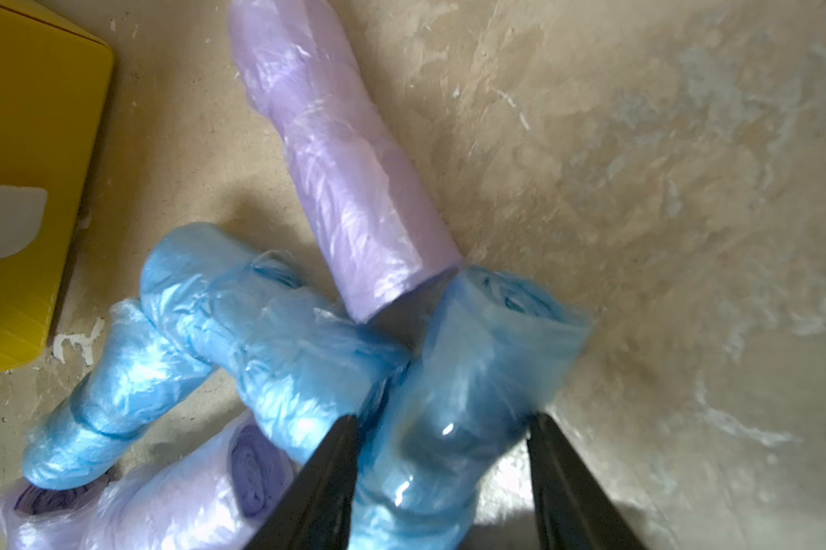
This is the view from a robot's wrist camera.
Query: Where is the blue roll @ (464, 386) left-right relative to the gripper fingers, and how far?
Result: It comes to 0.5cm right.
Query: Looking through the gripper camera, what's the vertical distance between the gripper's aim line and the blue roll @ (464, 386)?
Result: Estimate: 1.4cm up.
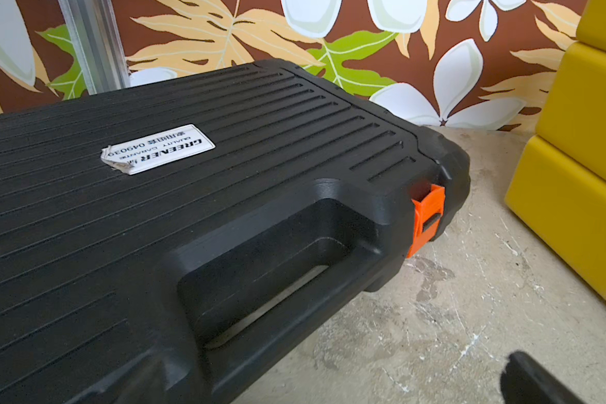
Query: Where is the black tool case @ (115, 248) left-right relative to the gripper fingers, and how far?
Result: It comes to 10.9cm left.
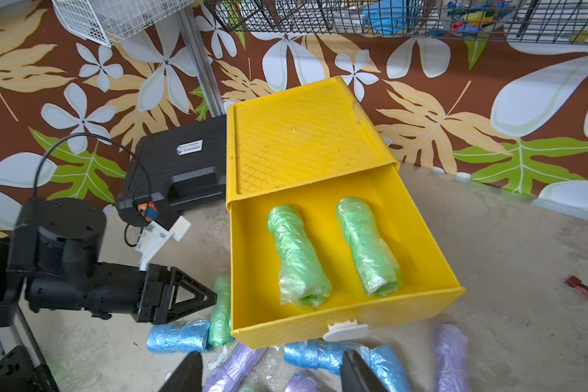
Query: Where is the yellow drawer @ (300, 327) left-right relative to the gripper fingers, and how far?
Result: It comes to 2.4cm right.
